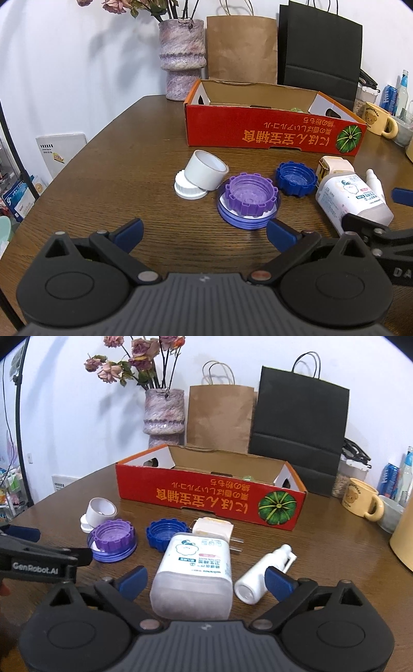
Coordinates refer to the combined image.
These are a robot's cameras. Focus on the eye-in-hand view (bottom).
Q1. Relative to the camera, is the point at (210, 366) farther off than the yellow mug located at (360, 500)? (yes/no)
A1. Yes

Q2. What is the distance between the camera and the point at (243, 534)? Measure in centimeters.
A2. 27.8 centimeters

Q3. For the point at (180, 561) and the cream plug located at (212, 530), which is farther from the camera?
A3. The cream plug located at (212, 530)

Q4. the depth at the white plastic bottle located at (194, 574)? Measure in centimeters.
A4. 14.7 centimeters

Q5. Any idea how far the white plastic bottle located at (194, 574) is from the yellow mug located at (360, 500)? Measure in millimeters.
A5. 461 millimeters

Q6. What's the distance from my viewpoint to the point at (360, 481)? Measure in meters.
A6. 0.411 meters

